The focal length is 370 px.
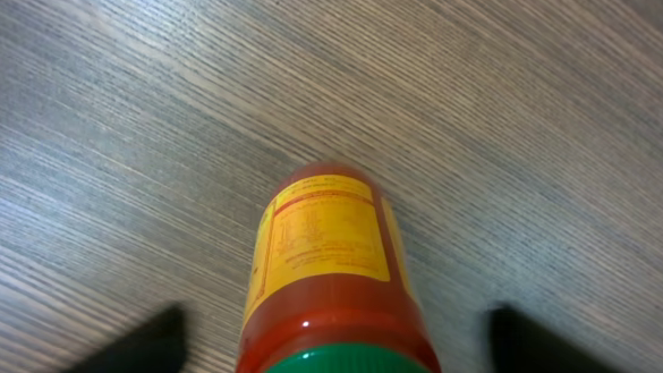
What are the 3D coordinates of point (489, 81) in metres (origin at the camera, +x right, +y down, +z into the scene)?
(0.084, -0.056, 0.192)

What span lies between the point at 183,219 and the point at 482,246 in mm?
172

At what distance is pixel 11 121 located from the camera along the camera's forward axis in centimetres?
19.3

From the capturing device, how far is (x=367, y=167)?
201 mm

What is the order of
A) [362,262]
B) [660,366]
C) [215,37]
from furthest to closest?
[660,366] → [215,37] → [362,262]

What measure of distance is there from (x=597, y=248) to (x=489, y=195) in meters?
0.079

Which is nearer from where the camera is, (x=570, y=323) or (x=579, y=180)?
(x=579, y=180)

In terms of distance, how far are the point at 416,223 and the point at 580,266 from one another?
10.8cm

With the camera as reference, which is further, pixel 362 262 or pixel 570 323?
pixel 570 323

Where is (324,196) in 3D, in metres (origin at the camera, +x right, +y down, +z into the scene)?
(-0.002, 0.004, 0.136)

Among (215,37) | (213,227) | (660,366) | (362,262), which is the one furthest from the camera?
(660,366)

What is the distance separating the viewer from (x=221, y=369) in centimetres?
22.8

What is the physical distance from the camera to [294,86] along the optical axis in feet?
0.628

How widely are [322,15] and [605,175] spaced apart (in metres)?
0.182

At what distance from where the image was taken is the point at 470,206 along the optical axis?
20.8 centimetres

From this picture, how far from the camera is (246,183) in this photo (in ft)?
0.664

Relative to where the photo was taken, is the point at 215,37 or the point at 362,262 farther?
the point at 215,37

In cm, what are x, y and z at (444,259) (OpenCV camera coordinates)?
(6.7, 4.3, 21.5)

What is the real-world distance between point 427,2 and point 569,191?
0.132 metres

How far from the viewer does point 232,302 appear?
218mm

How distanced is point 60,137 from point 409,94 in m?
0.184

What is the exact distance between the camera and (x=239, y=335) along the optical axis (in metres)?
0.223

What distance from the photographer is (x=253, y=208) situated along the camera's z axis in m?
0.205
